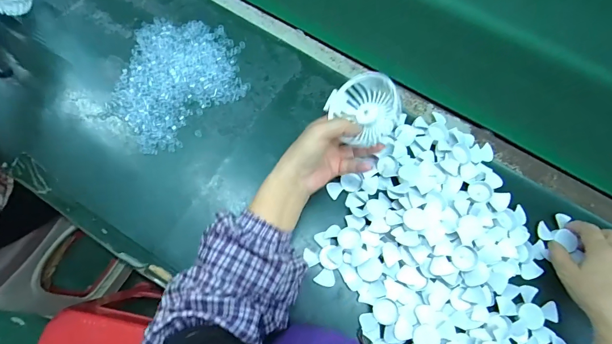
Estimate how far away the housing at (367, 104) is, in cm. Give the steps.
Endpoints: (328, 118), (391, 80)
Real size ≈ 9.6 cm
Size in the image = √((391 - 328)² + (118 - 80)²) = 74 px
Focal length ≈ 330 px
Distance from the camera = focal length · real size / size in the image = 330 · 9.6 / 74 = 42.8 cm
